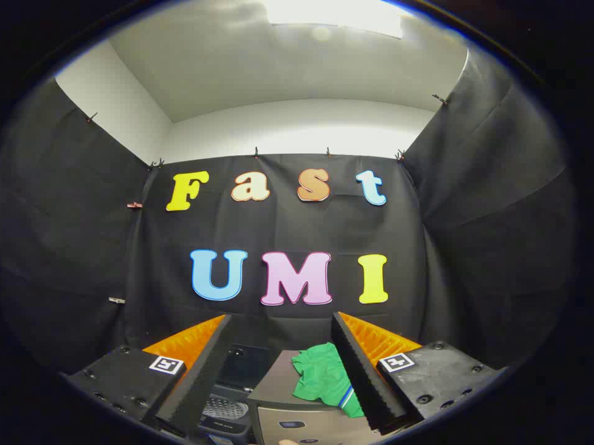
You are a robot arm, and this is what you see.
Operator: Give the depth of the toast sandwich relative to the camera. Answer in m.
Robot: No toast sandwich visible
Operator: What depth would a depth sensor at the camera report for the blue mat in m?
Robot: No blue mat in this image
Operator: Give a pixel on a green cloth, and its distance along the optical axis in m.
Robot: [323, 377], 0.34 m
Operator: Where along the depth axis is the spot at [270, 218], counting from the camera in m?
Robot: 1.13
